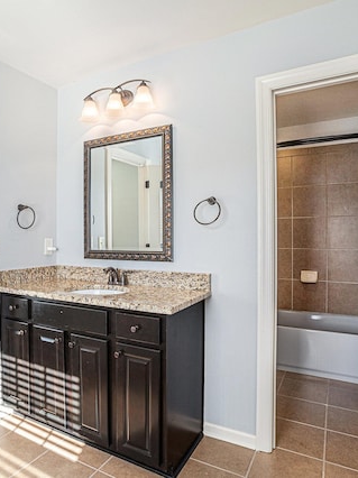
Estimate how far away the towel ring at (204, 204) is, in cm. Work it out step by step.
Endpoints: (208, 196), (208, 226)
Actual size ≈ 17.4 cm
Apparent size = 226 − 196 = 30 px
Focal length ≈ 340 px
Distance from the camera = focal length × actual size ÷ apparent size = 340 × 17.4 ÷ 30 = 197.2 cm
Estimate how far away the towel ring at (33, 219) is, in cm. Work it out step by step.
Endpoints: (25, 204), (25, 230)
Actual size ≈ 18.3 cm
Apparent size = 230 − 204 = 26 px
Distance from the camera = focal length × actual size ÷ apparent size = 340 × 18.3 ÷ 26 = 239.3 cm
